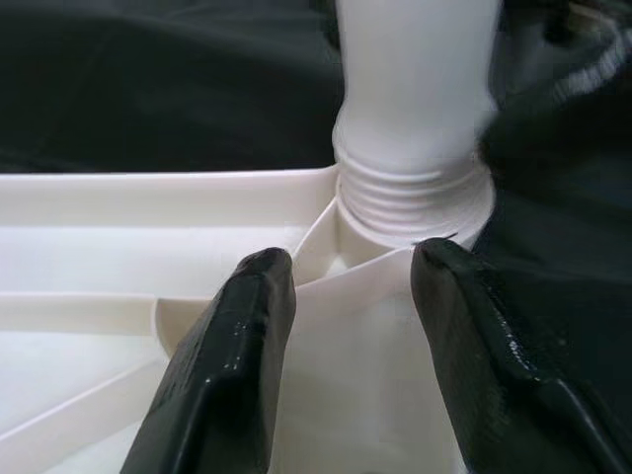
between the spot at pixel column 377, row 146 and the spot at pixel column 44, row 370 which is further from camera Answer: the spot at pixel column 44, row 370
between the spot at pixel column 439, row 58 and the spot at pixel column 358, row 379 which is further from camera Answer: the spot at pixel column 358, row 379
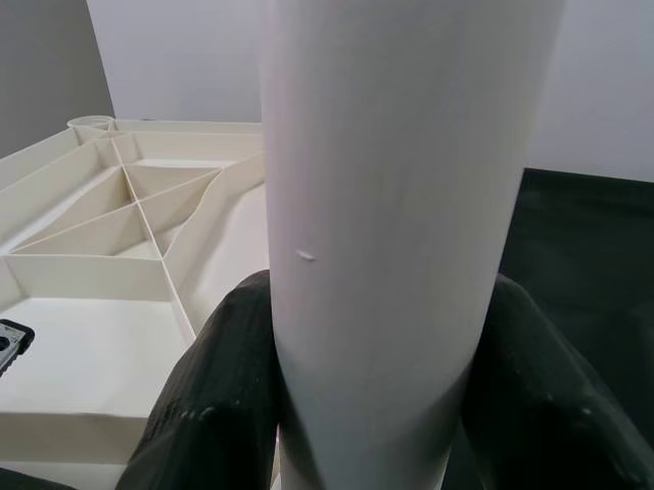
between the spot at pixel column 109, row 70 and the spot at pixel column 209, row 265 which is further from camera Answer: the spot at pixel column 109, row 70
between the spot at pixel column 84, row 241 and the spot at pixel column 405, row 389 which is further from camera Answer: the spot at pixel column 84, row 241
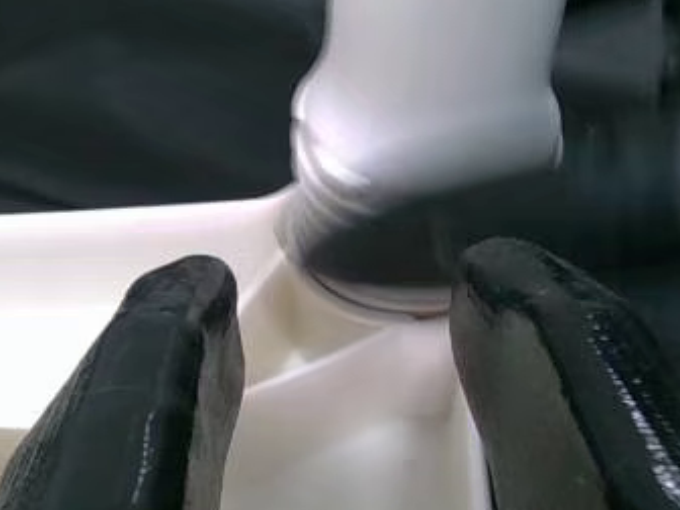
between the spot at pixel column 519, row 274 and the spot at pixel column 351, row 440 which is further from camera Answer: the spot at pixel column 351, row 440
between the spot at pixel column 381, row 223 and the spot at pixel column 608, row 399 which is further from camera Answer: the spot at pixel column 381, row 223
